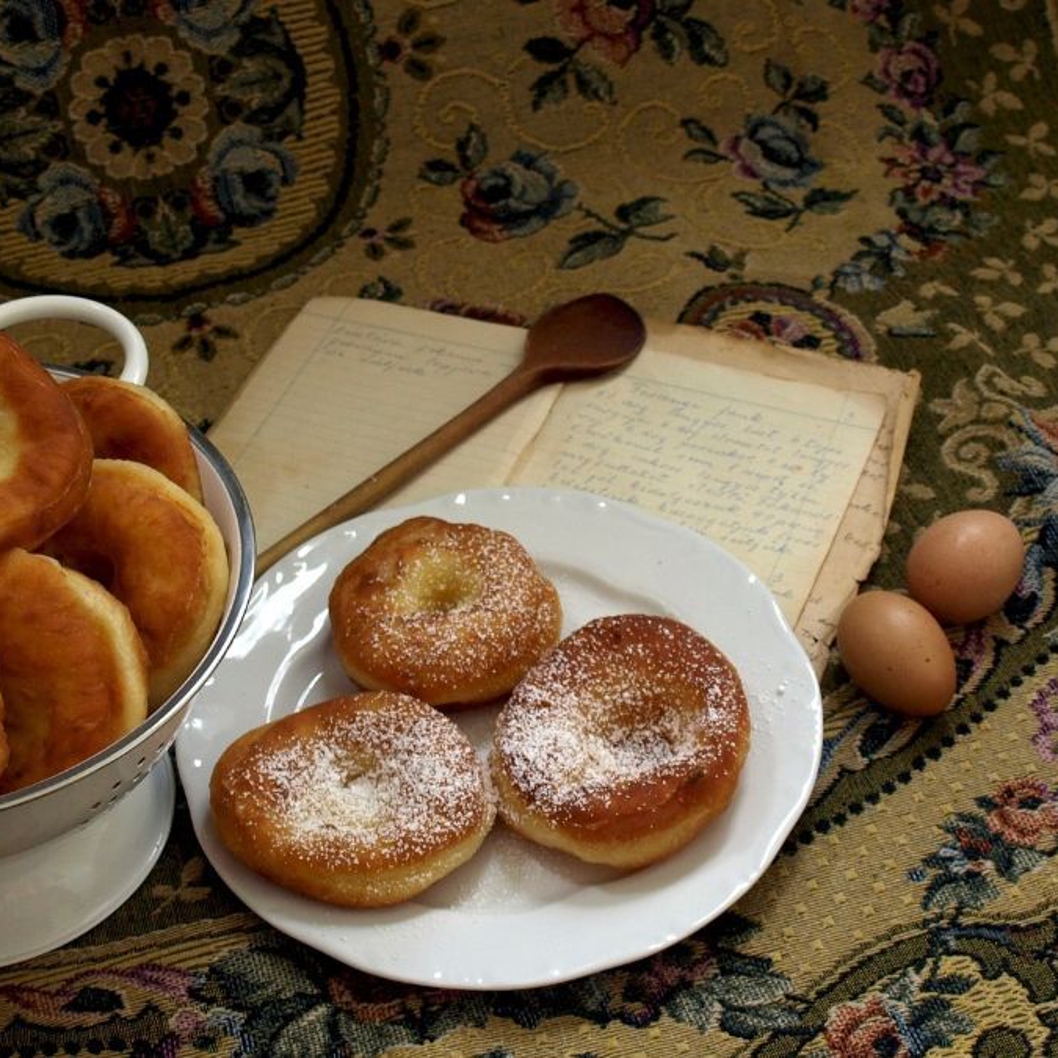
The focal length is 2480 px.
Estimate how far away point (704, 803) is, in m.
0.907
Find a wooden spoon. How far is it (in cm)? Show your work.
Pixel: (543, 362)
Edges: (256, 565), (629, 306)
Size in the image = √((629 - 256)² + (565 - 306)²) = 454 px
Physical size ≈ 20.9 cm
Depth = focal length · physical size / size in the image = 2480 · 20.9 / 454 = 114.2 cm
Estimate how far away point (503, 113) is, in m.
1.236
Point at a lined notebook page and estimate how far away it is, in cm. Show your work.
Pixel: (717, 458)
Edges: (547, 420), (853, 488)
Size in the image = √((853 - 547)² + (488 - 420)²) = 313 px
Physical size ≈ 13.9 cm
Depth = focal length · physical size / size in the image = 2480 · 13.9 / 313 = 110.1 cm
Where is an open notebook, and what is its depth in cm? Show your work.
Pixel: (601, 439)
Edges: (240, 394), (894, 478)
Size in the image = √((894 - 240)² + (478 - 394)²) = 659 px
Physical size ≈ 29.7 cm
Depth = focal length · physical size / size in the image = 2480 · 29.7 / 659 = 111.8 cm
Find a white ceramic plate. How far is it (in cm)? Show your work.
Pixel: (514, 873)
Edges: (193, 801), (818, 710)
Size in the image = √((818 - 193)² + (801 - 710)²) = 632 px
Physical size ≈ 24.2 cm
Depth = focal length · physical size / size in the image = 2480 · 24.2 / 632 = 95.0 cm
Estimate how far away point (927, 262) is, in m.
1.186
